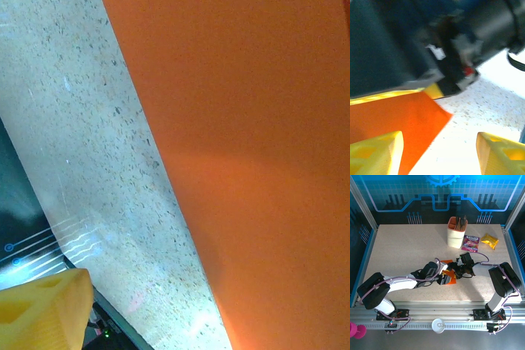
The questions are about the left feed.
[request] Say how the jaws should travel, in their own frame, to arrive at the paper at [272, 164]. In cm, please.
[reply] 2.4 centimeters right; 3.4 centimeters up; 1.7 centimeters forward
